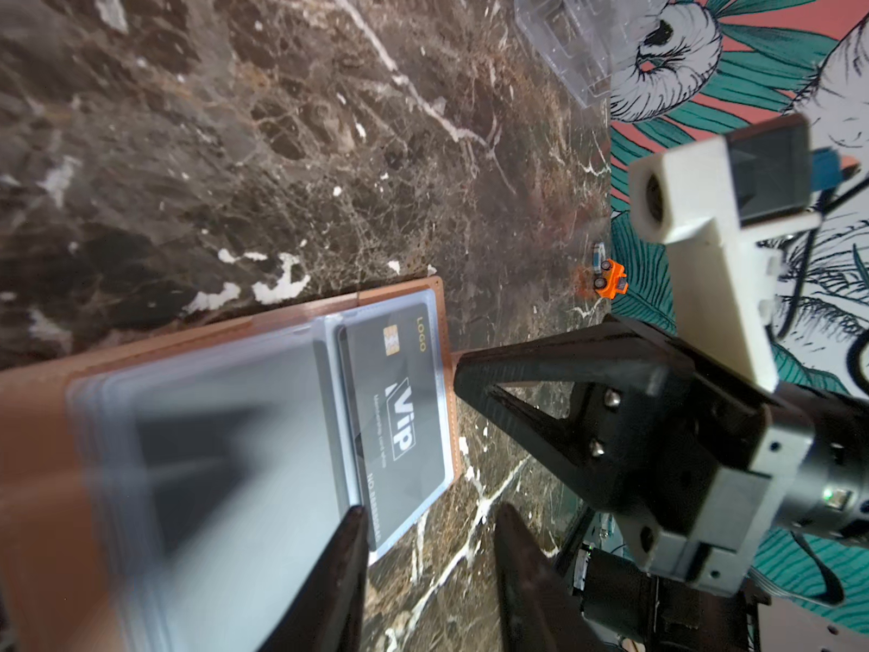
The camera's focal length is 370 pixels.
the black credit card length	0.087 m
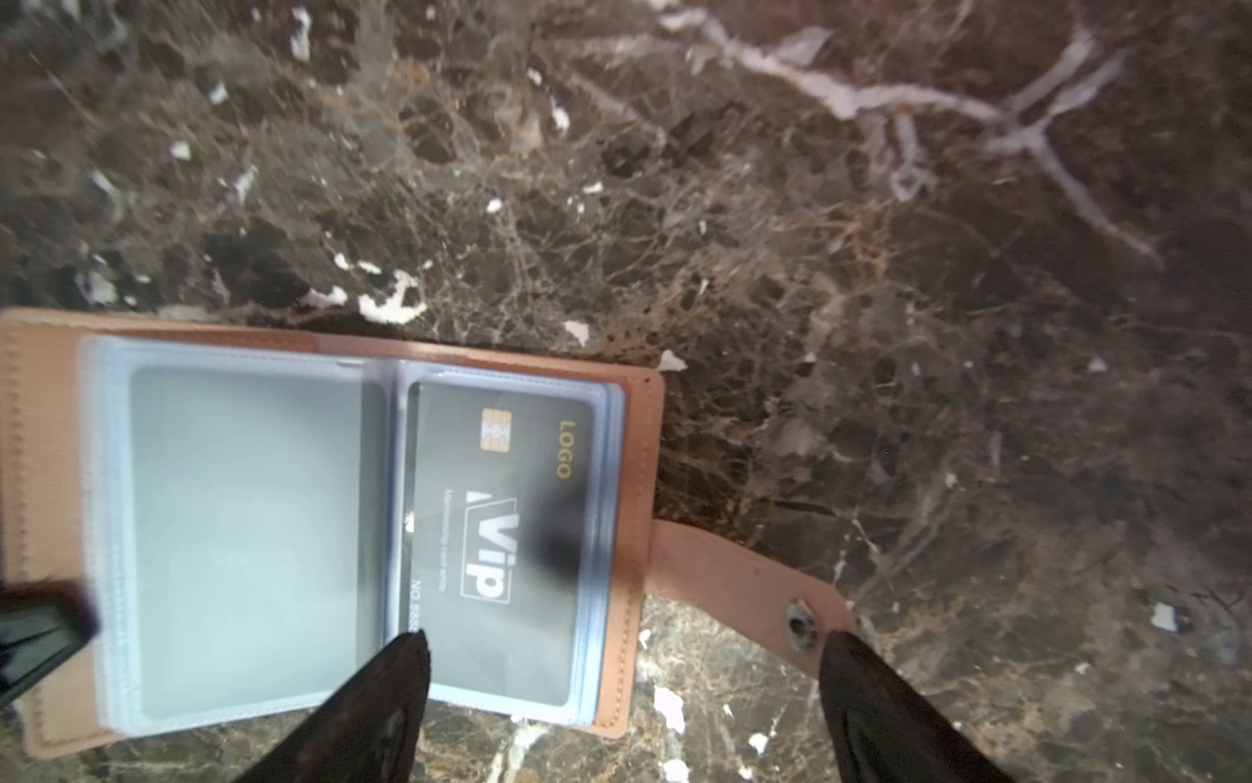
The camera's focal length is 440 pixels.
the black Vip credit card length	0.085 m
